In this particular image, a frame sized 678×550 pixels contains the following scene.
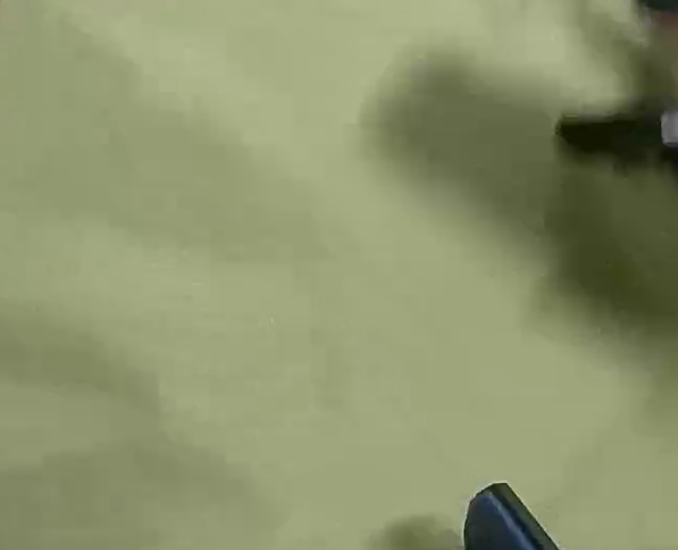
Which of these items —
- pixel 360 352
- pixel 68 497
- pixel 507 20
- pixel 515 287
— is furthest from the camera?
pixel 507 20

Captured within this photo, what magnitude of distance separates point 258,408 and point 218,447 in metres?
0.013

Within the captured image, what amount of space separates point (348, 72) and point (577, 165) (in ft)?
0.275

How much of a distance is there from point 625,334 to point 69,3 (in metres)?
0.208

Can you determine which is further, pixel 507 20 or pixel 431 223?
pixel 507 20

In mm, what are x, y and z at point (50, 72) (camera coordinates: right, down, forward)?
(-87, -65, 179)

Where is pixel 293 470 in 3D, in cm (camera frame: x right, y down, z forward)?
(-0.8, 3.9, 12.4)

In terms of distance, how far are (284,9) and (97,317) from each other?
5.49 inches

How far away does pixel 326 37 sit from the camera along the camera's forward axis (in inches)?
8.53

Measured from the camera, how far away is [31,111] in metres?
0.170

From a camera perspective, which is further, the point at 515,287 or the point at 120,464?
the point at 515,287

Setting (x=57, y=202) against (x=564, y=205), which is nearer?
(x=57, y=202)

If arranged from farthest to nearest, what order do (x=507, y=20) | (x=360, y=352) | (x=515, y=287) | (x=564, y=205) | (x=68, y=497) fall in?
(x=507, y=20) > (x=564, y=205) > (x=515, y=287) > (x=360, y=352) > (x=68, y=497)

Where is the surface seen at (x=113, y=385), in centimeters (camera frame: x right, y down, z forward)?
(-4.6, 2.3, 12.5)

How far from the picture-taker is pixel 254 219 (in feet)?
0.527

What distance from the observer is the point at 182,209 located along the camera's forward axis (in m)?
0.157

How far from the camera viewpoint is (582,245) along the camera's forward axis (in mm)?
188

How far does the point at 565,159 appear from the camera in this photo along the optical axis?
0.696ft

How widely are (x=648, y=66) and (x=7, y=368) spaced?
0.956 feet

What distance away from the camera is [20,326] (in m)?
0.132

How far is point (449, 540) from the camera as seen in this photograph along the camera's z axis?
4.88 inches

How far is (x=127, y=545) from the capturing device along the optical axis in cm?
10.6
